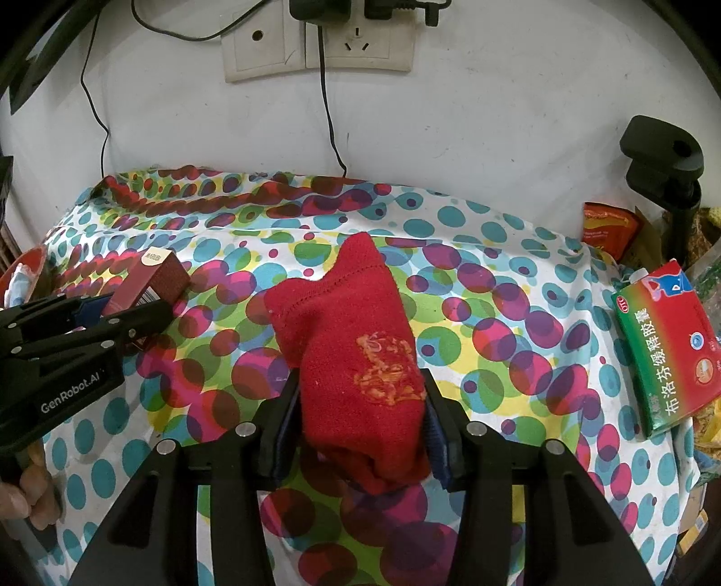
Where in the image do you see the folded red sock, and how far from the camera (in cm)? column 356, row 343, 9 cm
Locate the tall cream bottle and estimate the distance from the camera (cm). I don't see any tall cream bottle in this image.
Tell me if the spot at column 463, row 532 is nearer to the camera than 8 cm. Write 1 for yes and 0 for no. 1
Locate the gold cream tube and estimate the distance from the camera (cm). I can't spot any gold cream tube.
